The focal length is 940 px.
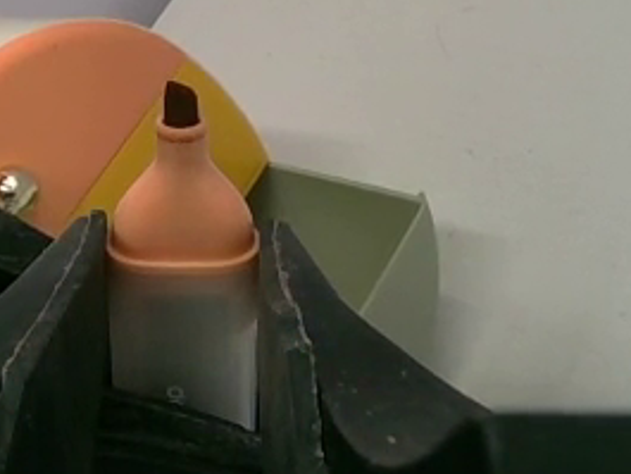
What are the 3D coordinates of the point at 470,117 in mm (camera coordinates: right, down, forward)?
(94, -74, 582)

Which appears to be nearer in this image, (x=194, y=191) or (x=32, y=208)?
(x=194, y=191)

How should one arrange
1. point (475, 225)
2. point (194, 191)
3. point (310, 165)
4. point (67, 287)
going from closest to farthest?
point (67, 287)
point (194, 191)
point (475, 225)
point (310, 165)

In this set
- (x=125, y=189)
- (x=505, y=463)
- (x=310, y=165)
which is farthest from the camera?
(x=310, y=165)

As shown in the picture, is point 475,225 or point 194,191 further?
point 475,225

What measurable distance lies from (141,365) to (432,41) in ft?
1.738

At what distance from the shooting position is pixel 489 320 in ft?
1.616

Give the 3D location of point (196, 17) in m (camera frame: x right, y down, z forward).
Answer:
(-0.107, -0.196, 0.816)

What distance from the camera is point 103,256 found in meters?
0.132

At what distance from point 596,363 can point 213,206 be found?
0.354 metres

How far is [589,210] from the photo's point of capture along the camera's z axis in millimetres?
502

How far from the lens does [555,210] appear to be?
0.512 meters

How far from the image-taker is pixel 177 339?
5.57 inches

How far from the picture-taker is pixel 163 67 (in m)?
0.438

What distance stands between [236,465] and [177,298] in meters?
0.028

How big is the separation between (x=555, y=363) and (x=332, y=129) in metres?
0.242

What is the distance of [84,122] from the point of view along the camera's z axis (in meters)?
0.412

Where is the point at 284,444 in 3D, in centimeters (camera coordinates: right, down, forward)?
(-0.3, 1.9, 8.9)

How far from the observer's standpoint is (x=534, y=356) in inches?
18.49

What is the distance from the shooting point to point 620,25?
565 millimetres

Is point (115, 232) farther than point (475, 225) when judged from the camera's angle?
No

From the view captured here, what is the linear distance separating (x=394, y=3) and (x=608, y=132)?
22.2cm
